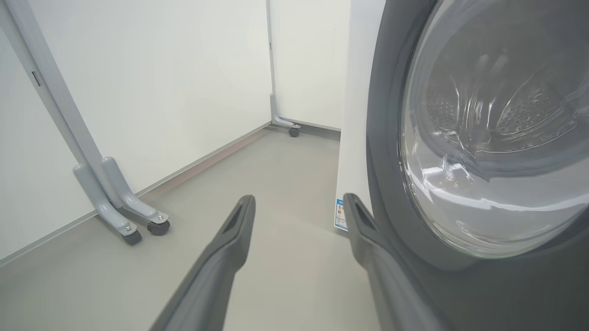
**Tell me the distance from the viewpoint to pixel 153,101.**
Estimated at 75.2cm.

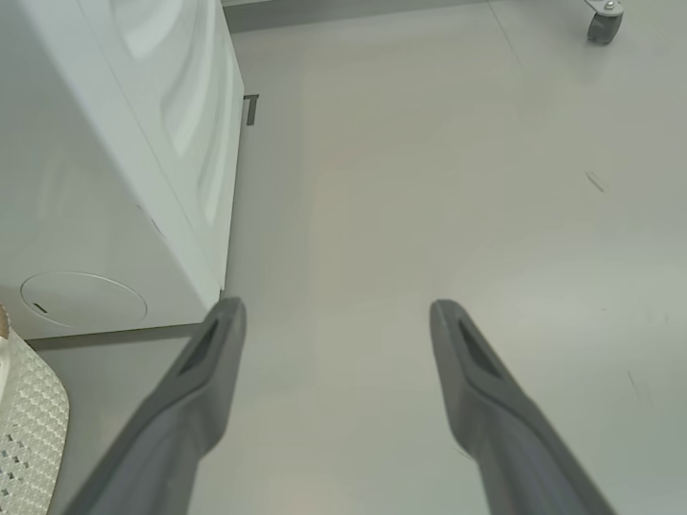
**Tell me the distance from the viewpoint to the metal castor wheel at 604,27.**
Estimated at 74.4cm.

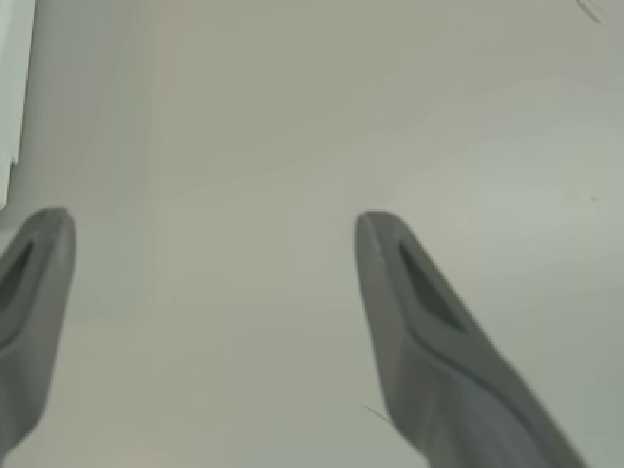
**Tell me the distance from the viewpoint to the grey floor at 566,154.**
Estimated at 52.0cm.

